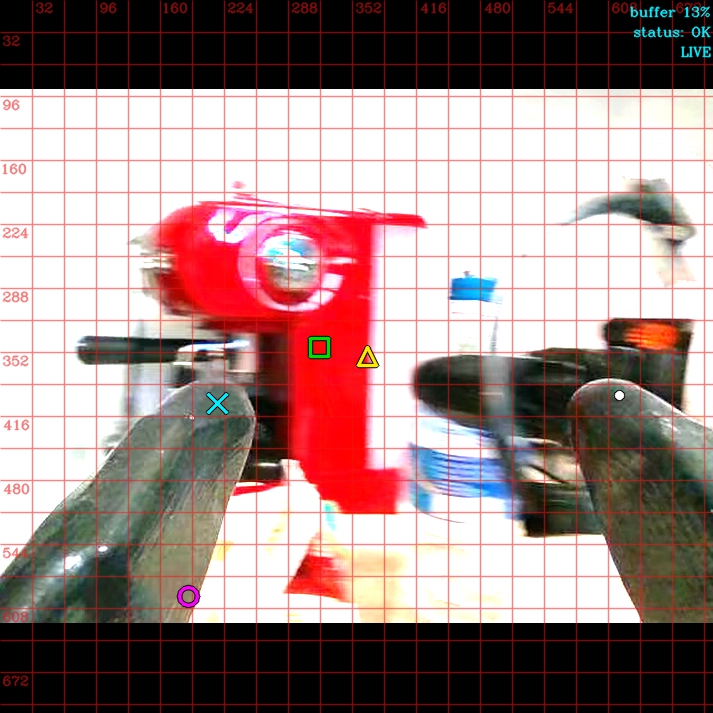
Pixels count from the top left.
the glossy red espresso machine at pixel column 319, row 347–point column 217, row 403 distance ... 329mm
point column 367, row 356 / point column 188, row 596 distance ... 348mm
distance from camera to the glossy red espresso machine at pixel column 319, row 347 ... 411mm
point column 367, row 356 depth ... 419mm
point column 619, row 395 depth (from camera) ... 85mm
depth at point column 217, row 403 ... 82mm
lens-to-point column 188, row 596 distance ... 74mm
